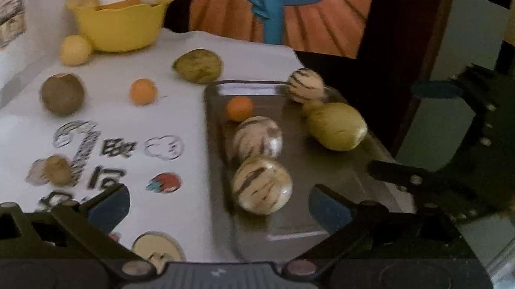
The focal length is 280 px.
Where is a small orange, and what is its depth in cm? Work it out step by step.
Pixel: (240, 107)
Endpoints: (226, 109), (253, 109)
Apparent size = 253 − 226 = 27 px
Real size ≈ 3.2 cm
Depth = focal length × real size / apparent size = 280 × 3.2 / 27 = 33.2 cm
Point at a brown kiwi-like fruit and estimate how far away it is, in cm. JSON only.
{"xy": [61, 92], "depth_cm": 30.1}
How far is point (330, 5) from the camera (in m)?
0.81
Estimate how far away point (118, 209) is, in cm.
11.6
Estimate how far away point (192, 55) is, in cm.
40.8
